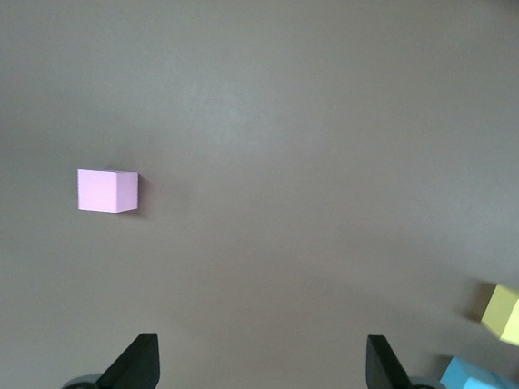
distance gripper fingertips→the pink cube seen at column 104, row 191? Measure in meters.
0.442
